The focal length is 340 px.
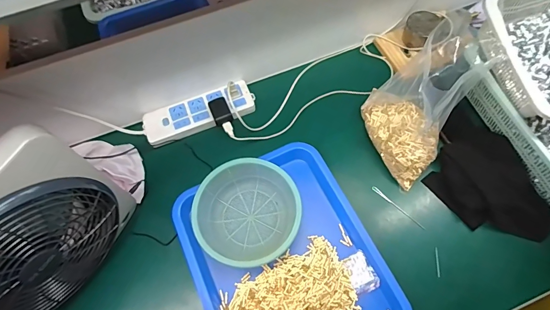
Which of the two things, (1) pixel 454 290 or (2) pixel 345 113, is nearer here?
(1) pixel 454 290

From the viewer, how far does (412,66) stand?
2.213ft

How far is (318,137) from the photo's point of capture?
2.372 ft

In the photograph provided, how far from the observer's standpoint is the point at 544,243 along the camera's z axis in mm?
610

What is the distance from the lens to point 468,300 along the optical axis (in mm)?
576

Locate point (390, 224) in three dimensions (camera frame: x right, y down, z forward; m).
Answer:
(0.222, 0.133, 0.650)

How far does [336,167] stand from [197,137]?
303mm

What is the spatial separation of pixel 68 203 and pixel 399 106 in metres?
0.61

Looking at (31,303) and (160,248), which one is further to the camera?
(160,248)

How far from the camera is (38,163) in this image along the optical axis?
440 mm

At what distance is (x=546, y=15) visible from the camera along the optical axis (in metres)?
0.67

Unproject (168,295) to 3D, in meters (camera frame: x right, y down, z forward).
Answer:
(-0.210, 0.279, 0.672)

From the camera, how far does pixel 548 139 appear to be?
2.002ft

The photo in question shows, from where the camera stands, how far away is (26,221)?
0.44m

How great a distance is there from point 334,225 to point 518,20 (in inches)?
21.30

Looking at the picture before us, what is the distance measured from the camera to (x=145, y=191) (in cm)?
69.7

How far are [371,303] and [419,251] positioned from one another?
0.439ft

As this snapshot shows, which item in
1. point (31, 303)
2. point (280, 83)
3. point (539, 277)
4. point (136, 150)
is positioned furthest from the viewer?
point (280, 83)

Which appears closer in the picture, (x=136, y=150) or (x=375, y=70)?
(x=136, y=150)

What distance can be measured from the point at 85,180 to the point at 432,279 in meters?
0.59

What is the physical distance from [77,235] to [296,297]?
36.5 centimetres

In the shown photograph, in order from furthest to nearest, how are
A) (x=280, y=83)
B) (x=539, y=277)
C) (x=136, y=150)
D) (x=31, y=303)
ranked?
1. (x=280, y=83)
2. (x=136, y=150)
3. (x=539, y=277)
4. (x=31, y=303)

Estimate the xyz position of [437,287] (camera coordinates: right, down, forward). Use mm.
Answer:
(283, 230, 589)
